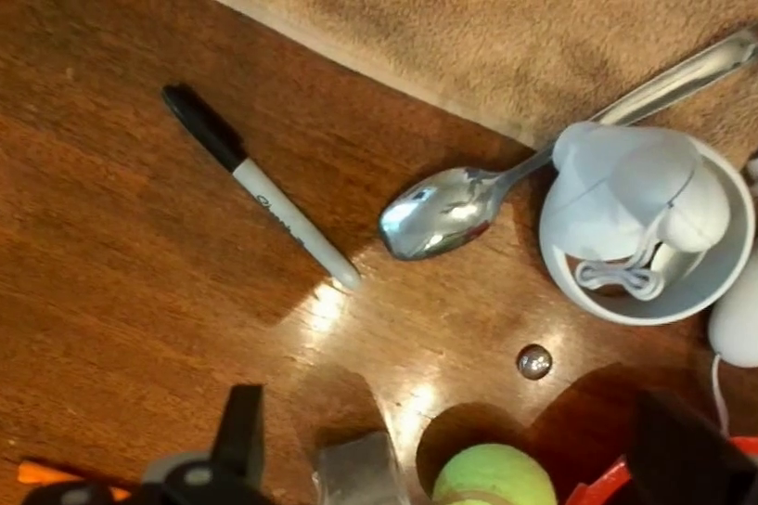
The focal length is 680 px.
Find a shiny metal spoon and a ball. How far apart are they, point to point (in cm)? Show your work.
Shiny metal spoon: pixel (443, 212), depth ≈ 34.3 cm
Ball: pixel (493, 488), depth ≈ 33.4 cm
Gap across the image ≈ 13.9 cm
Depth gap = 34.3 - 33.4 = 0.9 cm
Total distance = √(gap across the image² + depth gap²) = √(13.9² + 0.9²) = 13.9 cm
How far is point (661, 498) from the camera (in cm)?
14.4
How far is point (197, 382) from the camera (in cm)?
37.6
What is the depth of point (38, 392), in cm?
37.7
